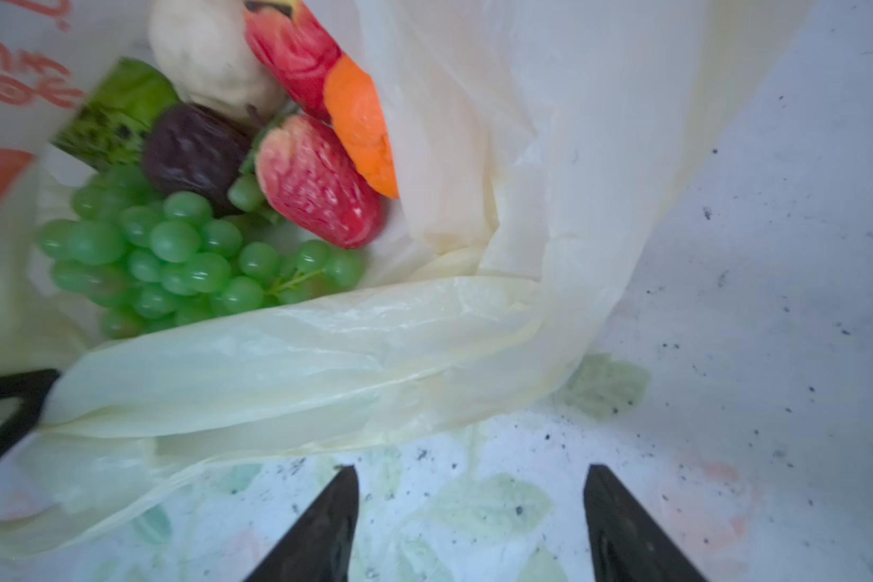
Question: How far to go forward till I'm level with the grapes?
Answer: 10.2cm

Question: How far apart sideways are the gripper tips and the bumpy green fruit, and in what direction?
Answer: Left 18.8cm

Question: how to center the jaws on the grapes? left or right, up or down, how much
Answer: Left 13.9cm; up 2.1cm

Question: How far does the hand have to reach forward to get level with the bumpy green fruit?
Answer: 15.1cm

